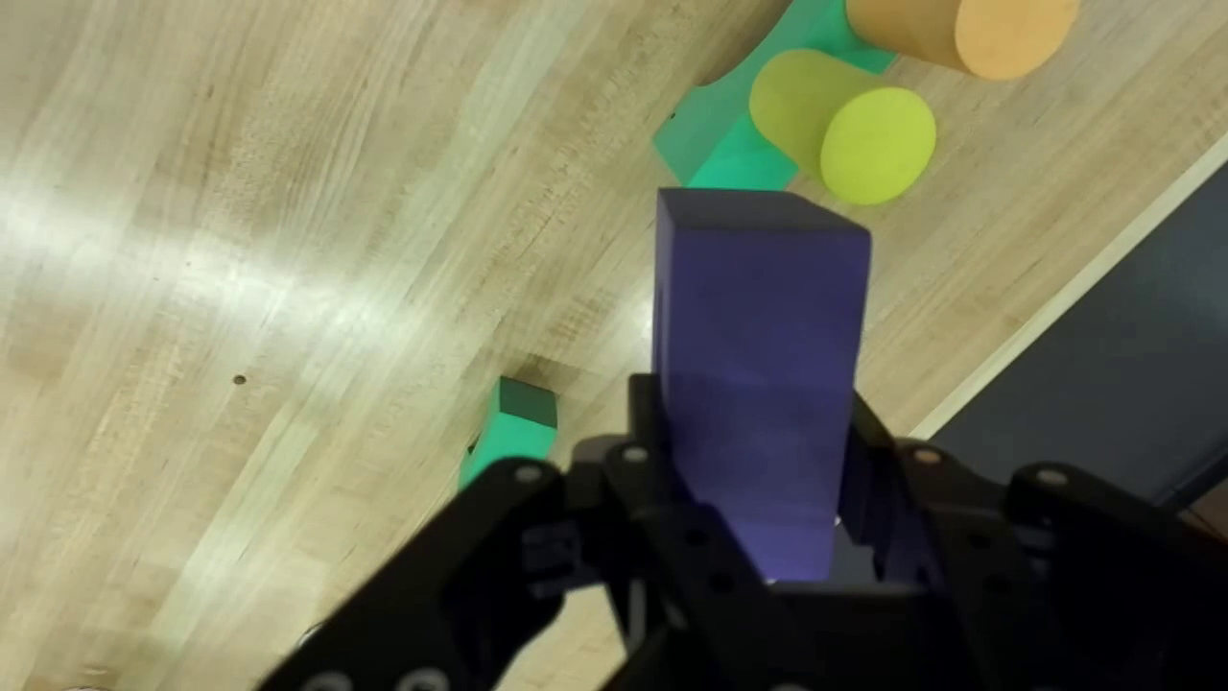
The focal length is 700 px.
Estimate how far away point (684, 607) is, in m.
0.082
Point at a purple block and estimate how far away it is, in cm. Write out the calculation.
Location: (761, 255)
Edge pixels: (661, 381), (851, 388)
Span in the image = sqrt((851 - 661)**2 + (388 - 381)**2) = 190 px
Actual span ~ 3.8 cm
Distance from the camera = focal length * actual span / span in the image = 700 * 3.8 / 190 = 14.0 cm
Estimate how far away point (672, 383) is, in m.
0.141
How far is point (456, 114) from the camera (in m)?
0.351
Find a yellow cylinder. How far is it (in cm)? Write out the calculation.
Location: (846, 123)
Edge pixels: (814, 176), (866, 72)
Span in the image = sqrt((866 - 814)**2 + (176 - 72)**2) = 116 px
Actual span ~ 3.8 cm
Distance from the camera = focal length * actual span / span in the image = 700 * 3.8 / 116 = 22.9 cm
